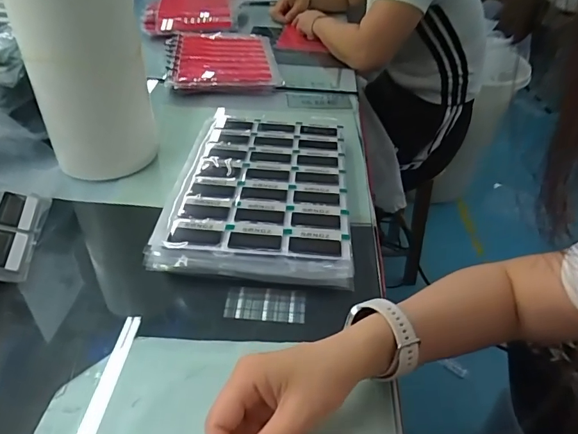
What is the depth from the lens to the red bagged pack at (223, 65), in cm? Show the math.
Opposite edges: (166, 67), (277, 68)
Real size across the view ≈ 22.3 cm
Size in pixels = sqrt((277 - 166)^2 + (68 - 67)^2) = 111 px
Focal length ≈ 440 px
Depth = focal length * real size / size in pixels = 440 * 22.3 / 111 = 88.4 cm
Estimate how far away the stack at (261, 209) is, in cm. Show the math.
Opposite edges: (144, 251), (352, 251)
Real size across the view ≈ 25.8 cm
Size in pixels = 352 - 144 = 208 px
Depth = focal length * real size / size in pixels = 440 * 25.8 / 208 = 54.6 cm
